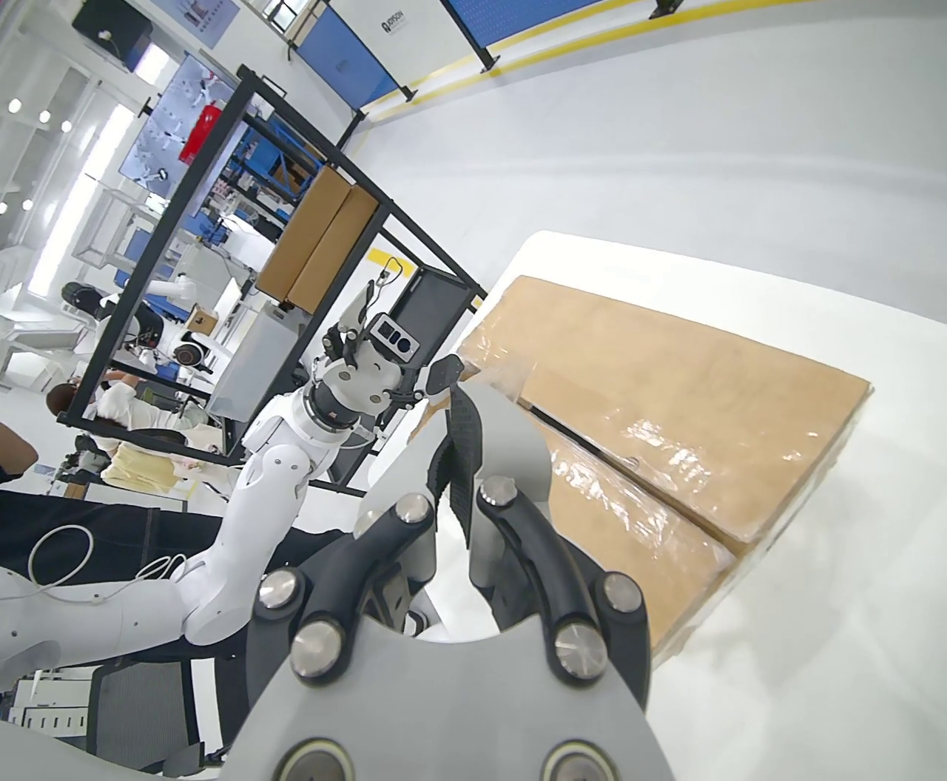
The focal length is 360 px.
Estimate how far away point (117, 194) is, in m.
2.887
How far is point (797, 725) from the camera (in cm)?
25.3
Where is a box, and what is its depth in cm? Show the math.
Location: (323, 199)
Edge pixels: (267, 293), (338, 174)
Span in the image = sqrt((338 - 267)^2 + (293 - 174)^2) = 139 px
Physical span ≈ 29.4 cm
Distance = focal length * physical span / span in the image = 360 * 29.4 / 139 = 76.1 cm
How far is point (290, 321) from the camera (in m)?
0.803
